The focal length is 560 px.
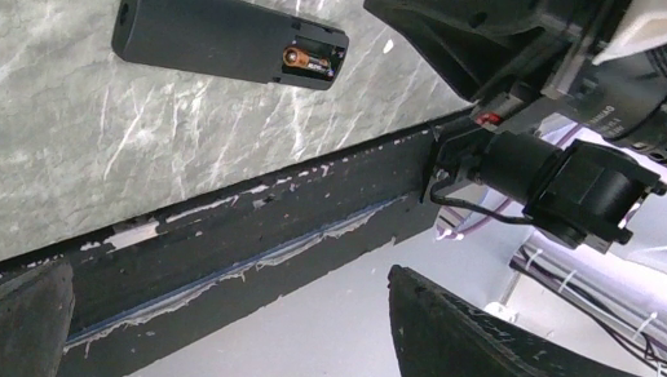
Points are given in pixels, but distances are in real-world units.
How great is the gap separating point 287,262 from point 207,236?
0.298 feet

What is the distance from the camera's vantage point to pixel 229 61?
0.281 meters

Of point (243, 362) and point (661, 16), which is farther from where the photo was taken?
point (243, 362)

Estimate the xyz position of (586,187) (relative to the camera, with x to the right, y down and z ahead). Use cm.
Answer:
(20.8, 0.0, 50.0)

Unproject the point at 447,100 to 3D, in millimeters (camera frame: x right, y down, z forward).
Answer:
(94, -74, 493)

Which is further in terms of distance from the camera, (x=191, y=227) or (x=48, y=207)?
(x=191, y=227)

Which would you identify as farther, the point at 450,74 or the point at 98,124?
the point at 450,74

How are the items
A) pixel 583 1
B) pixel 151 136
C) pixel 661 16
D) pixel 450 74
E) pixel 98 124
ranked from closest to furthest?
pixel 661 16
pixel 583 1
pixel 98 124
pixel 151 136
pixel 450 74

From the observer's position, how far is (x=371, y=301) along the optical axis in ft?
1.930

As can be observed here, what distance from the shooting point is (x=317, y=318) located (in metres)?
0.519

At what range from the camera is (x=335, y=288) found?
1.682 feet

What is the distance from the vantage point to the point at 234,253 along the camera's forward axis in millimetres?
380

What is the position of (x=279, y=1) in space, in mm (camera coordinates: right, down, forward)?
(-30, -100, 303)

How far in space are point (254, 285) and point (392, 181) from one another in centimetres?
15.7

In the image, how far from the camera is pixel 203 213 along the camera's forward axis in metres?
0.339

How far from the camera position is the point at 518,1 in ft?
0.794

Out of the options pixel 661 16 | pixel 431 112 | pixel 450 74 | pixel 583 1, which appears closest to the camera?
pixel 661 16

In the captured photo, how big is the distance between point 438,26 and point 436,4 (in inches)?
0.58

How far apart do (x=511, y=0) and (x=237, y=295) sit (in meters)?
0.260

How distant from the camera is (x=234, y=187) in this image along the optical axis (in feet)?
1.153

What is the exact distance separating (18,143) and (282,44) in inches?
5.69

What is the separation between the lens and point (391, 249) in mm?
557

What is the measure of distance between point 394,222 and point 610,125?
27.6 centimetres
